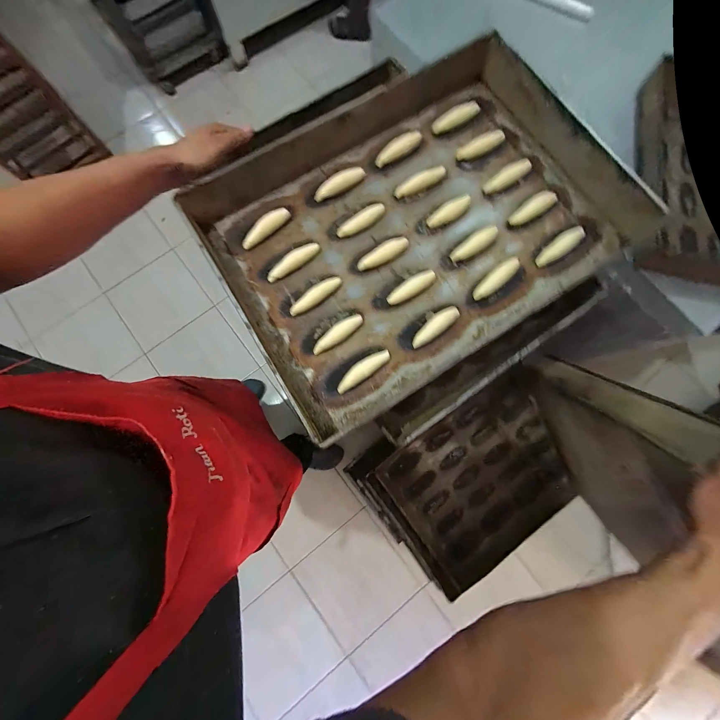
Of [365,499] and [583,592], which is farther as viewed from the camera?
[365,499]

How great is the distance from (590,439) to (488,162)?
735 millimetres

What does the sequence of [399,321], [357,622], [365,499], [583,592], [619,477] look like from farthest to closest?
[357,622] → [365,499] → [619,477] → [399,321] → [583,592]

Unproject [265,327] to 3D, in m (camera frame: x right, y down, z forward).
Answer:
(-0.125, -0.043, 0.402)

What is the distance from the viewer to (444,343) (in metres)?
0.39

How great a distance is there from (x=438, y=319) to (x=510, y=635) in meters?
0.32

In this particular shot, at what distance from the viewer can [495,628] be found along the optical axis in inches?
11.01

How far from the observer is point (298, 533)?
4.404 ft

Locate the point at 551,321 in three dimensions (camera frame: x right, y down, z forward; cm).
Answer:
(26.2, -5.3, 41.5)

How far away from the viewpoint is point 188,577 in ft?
0.77

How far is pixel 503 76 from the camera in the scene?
1.463 ft

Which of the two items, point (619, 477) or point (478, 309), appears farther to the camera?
point (619, 477)

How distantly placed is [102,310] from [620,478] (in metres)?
2.16

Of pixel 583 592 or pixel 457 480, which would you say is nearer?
pixel 583 592

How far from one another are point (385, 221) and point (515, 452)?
2.423 feet

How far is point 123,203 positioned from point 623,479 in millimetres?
1129

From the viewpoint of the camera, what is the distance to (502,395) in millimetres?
863

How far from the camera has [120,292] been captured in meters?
1.55

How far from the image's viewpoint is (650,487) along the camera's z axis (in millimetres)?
718

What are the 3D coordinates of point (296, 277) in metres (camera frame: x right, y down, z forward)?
(-0.087, -0.112, 0.414)

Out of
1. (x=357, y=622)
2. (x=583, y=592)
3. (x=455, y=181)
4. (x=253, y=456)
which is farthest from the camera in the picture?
(x=357, y=622)

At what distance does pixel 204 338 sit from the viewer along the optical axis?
1.50 metres

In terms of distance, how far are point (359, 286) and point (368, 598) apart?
1.77m
